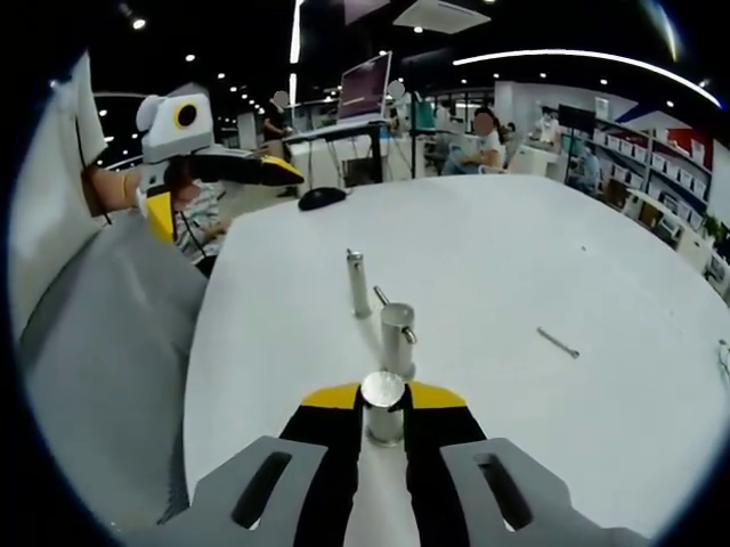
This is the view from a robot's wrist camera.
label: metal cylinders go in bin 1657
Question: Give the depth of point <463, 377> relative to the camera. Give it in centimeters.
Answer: Approximately 16.5 cm.

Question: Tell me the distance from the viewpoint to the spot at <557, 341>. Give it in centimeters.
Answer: Approximately 17.8 cm.

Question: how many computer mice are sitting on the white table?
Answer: there is one mouse on the table.

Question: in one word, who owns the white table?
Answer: unknown

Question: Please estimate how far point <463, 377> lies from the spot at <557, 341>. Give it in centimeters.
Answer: Approximately 10.7 cm.

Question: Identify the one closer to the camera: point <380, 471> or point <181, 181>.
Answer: Point <380, 471>.

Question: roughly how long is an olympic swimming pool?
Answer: 50 metres

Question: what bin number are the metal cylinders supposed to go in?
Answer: bin 1657

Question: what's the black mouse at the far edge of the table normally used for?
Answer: it's used to move the pointer and click on things on a computer.

